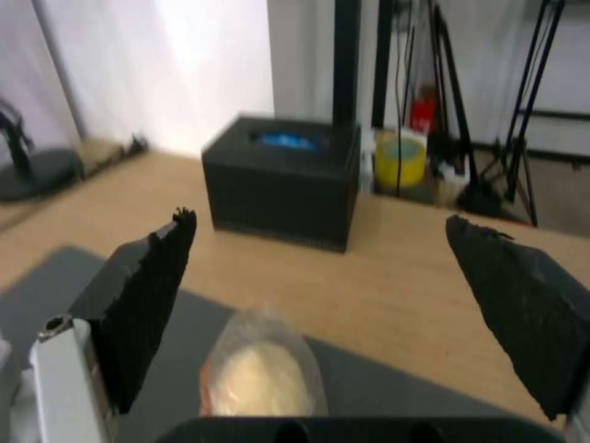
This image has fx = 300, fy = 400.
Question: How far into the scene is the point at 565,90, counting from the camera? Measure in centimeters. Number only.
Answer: 208.0

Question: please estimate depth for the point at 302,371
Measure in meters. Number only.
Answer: 0.248

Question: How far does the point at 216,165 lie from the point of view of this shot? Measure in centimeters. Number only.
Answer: 39.9

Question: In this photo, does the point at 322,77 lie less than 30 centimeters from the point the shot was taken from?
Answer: No

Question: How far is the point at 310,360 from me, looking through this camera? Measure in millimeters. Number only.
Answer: 263

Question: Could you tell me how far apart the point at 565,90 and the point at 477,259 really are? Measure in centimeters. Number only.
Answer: 277.2

